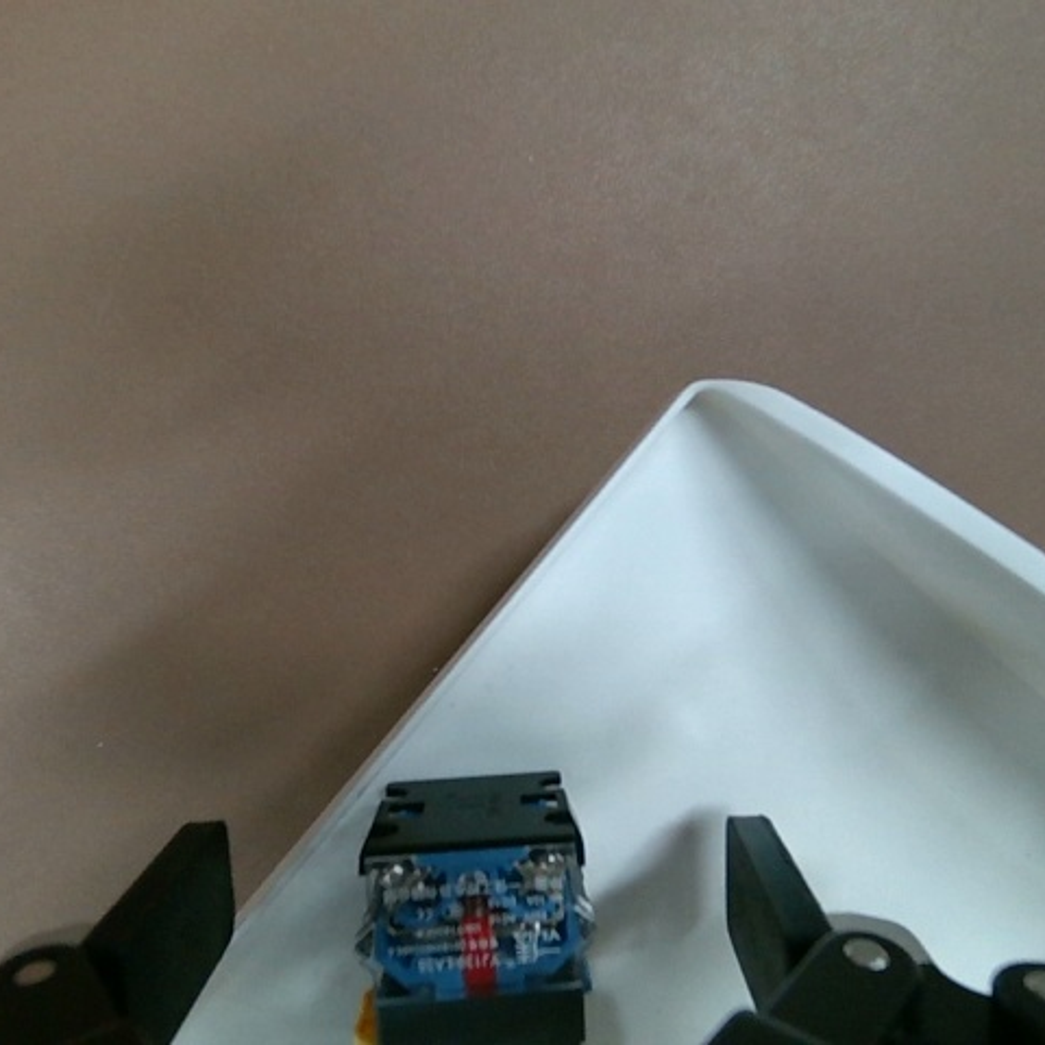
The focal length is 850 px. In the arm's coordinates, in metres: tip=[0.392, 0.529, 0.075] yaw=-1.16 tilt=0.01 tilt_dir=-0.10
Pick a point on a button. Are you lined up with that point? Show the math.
Button: at (477, 884)
Going straight down, the gripper lands at: (478, 832)
Gap right in the picture ~ 0.001 m
Gap up in the picture ~ 0.008 m, ignoring height (the point only appears below the landing spot because of the viewpoint)
Picture right, in the arm's axes = (cos(yaw), sin(yaw)) = (cos(-1.16), sin(-1.16)) = (0.399, -0.917)
Picture up, in the arm's axes = (-sin(yaw), cos(yaw)) = (0.917, 0.399)
Move = gap right * picture right + gap up * picture up = 0.001 * (0.399, -0.917) + 0.008 * (0.917, 0.399) = (0.008, 0.002) m
New position = tip + move = (0.392, 0.529) + (0.008, 0.002) = (0.400, 0.531) m
Distance to move = sqrt(0.008**2 + 0.002**2) = 0.008 m
Lined up (within 0.02 m)? 0.008 < 0.02, so yes
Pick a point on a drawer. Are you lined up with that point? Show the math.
Drawer: at (878, 719)
Going straight down, the gripper lands at: (478, 832)
Gap right in the picture ~ 0.082 m
Gap up in the picture ~ 0.018 m
Picture right, in the arm's axes = (cos(yaw), sin(yaw)) = (cos(-1.16), sin(-1.16)) = (0.399, -0.917)
Picture up, in the arm's axes = (-sin(yaw), cos(yaw)) = (0.917, 0.399)
Move = gap right * picture right + gap up * picture up = 0.082 * (0.399, -0.917) + 0.018 * (0.917, 0.399) = (0.049, -0.068) m
New position = tip + move = (0.392, 0.529) + (0.049, -0.068) = (0.441, 0.461) m
Distance to move = sqrt(0.049**2 + (-0.068)**2) = 0.084 m
Lined up (within 0.02 m)? 0.084 >= 0.02, so no
